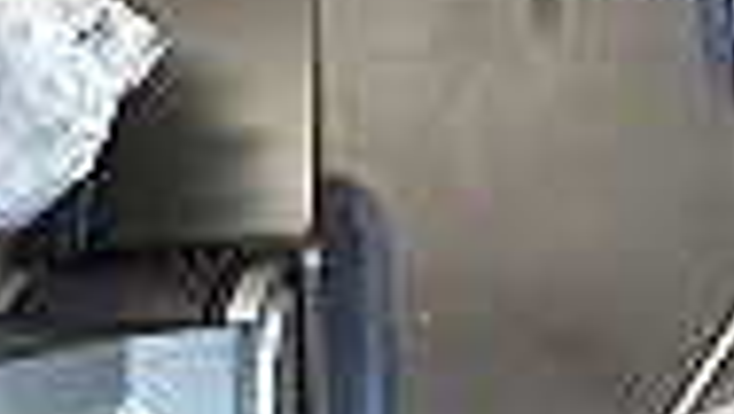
How far off is the spot at (495, 402) from whoever took this picture? (Unit: mm) Just the number.

379

How far off is the spot at (503, 113) from whoever took this picture? (Unit: mm) Just the number.

398

How far off is the spot at (441, 58) from whoever took this picture? (Unit: mm) Just the number.

407

